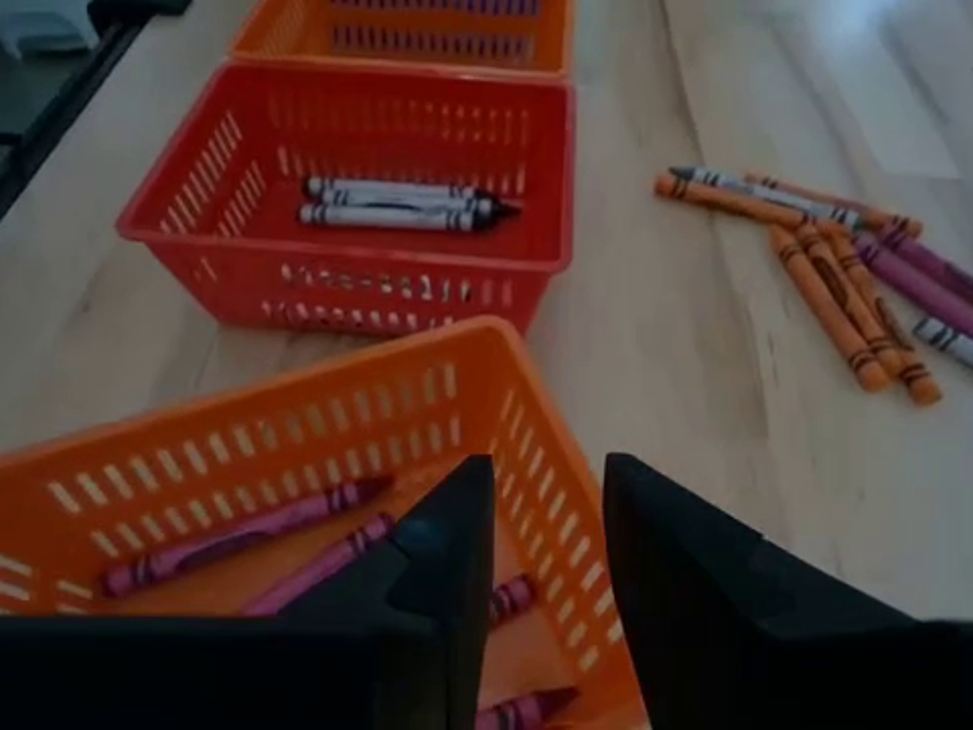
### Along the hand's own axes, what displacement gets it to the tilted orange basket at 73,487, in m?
0.122 m to the left, 0.038 m down and 0.060 m forward

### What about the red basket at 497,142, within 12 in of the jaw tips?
yes

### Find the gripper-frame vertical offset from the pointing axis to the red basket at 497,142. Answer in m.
0.046 m up

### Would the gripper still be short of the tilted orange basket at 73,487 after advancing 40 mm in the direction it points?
yes

